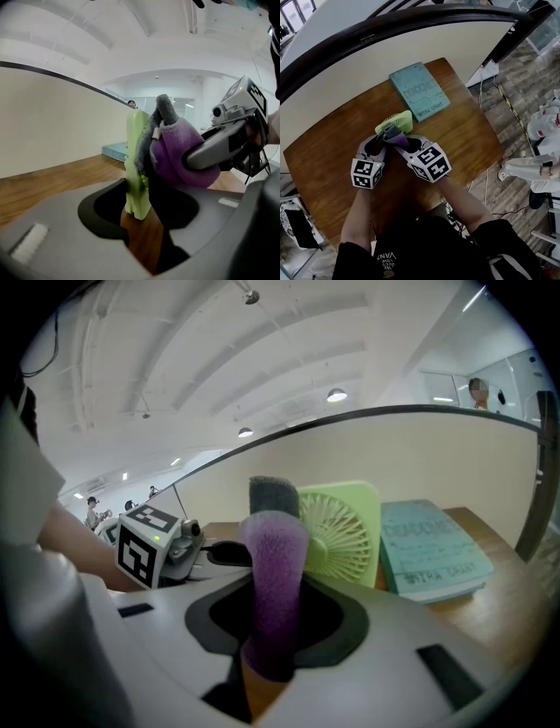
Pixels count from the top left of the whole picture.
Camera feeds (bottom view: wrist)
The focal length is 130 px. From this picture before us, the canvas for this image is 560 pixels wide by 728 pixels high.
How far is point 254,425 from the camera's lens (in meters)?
4.912

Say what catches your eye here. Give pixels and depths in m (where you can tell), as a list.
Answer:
- cloth (273, 570): 0.080 m
- fan (342, 534)

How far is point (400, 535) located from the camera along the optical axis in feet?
0.585

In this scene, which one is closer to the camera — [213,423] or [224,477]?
[224,477]

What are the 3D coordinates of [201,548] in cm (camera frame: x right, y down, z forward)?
(-10.8, 5.8, 15.5)

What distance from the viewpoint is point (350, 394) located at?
344.3cm

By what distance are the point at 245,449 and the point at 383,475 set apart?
0.404 meters

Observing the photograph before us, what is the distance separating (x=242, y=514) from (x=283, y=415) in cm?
551.0

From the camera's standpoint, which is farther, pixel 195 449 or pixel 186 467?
pixel 186 467

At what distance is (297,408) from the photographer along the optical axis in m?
4.271

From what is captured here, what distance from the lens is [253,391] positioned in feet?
10.781

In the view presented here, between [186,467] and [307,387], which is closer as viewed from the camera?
[307,387]

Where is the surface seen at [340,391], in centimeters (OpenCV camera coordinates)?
(141.7, -278.4, 247.1)

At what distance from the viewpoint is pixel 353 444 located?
0.904ft

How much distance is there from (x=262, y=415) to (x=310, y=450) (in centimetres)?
552.9

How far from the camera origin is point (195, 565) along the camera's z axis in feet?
0.403

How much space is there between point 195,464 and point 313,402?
5038 millimetres

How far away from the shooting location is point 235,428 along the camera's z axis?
4740mm
